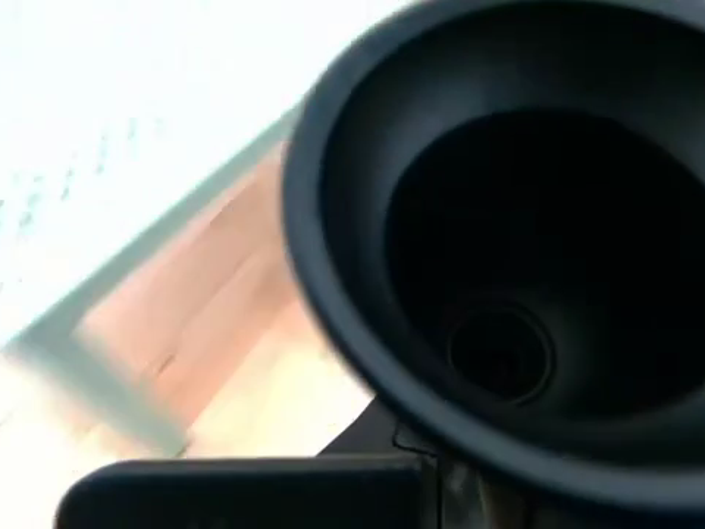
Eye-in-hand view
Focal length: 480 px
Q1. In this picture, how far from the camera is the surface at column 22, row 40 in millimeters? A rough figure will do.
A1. 265 millimetres

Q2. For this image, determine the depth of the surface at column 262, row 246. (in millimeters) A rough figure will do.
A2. 353 millimetres

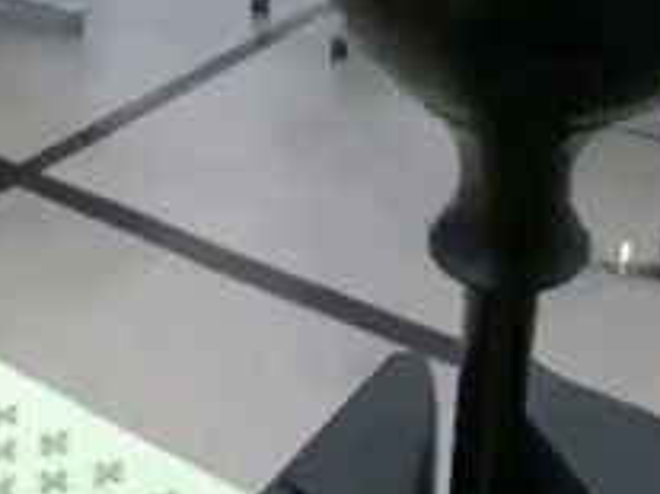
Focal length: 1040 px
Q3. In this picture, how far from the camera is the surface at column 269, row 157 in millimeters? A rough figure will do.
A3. 2294 millimetres

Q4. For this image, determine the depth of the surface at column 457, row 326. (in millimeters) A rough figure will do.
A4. 1816 millimetres

